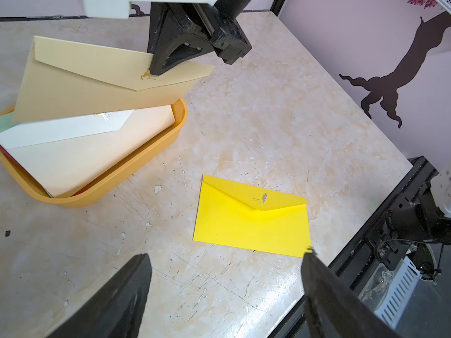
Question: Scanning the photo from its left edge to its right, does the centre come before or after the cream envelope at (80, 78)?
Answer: after

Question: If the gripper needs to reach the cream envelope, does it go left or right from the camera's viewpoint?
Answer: left

